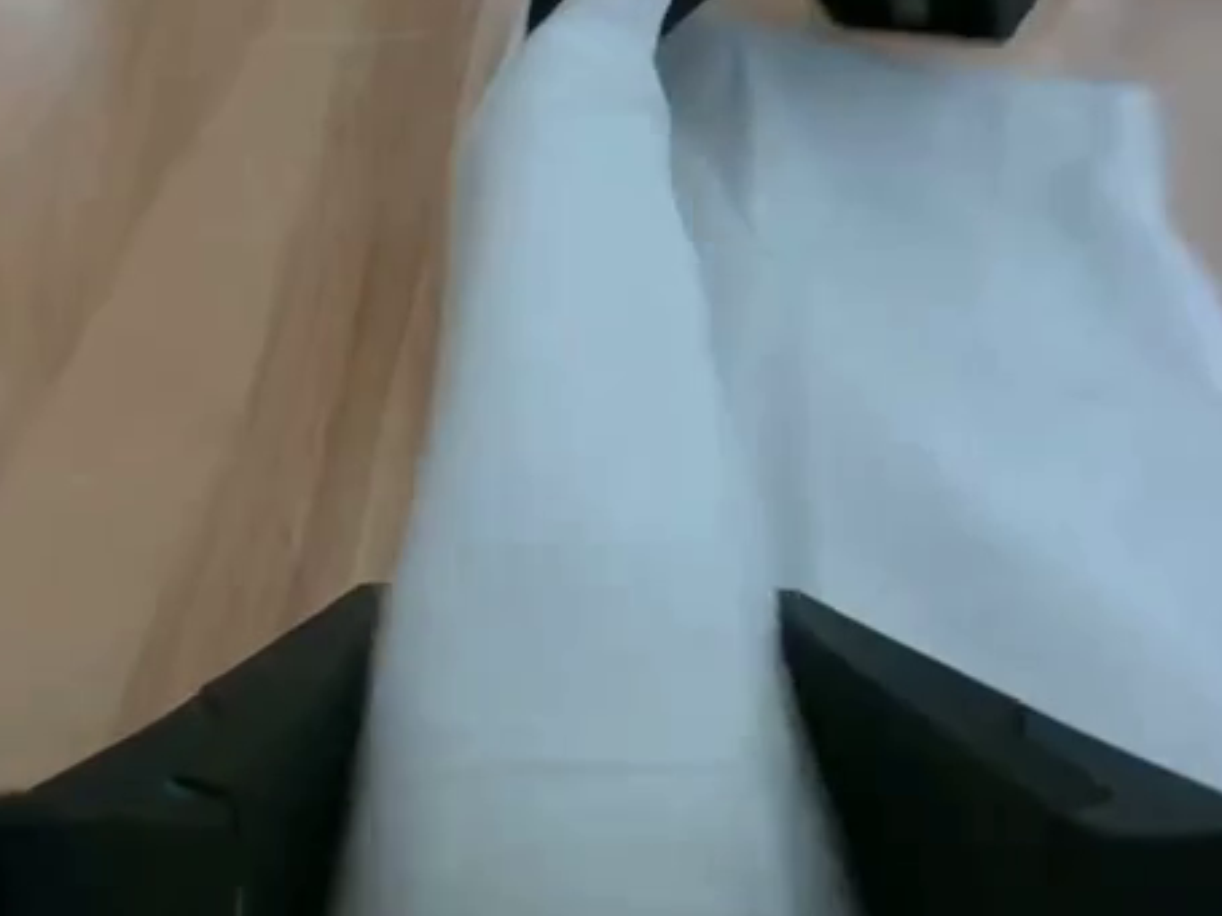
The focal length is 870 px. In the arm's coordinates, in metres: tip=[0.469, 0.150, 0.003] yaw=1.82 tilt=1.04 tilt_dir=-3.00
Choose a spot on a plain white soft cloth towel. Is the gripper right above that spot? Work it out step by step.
Plain white soft cloth towel: pixel (565, 522)
Where the gripper would land: (591, 618)
Offset right in the picture ≈ -0.008 m
Offset up in the picture ≈ 0.002 m
Picture right, in the arm's axes = (cos(yaw), sin(yaw)) = (cos(1.82), sin(1.82)) = (-0.247, 0.969)
Picture up, in the arm's axes = (-sin(yaw), cos(yaw)) = (-0.969, -0.247)
Move = offset right × picture right + offset up × picture up = -0.008 × (-0.247, 0.969) + 0.002 × (-0.969, -0.247) = (0.000, -0.008) m
New position = tip + move = (0.469, 0.150) + (0.000, -0.008) = (0.469, 0.142) m
Length of the move = √(0.000² + (-0.008)²) = 0.008 m
Lined up (within 0.02 m)? 0.008 < 0.02, so yes
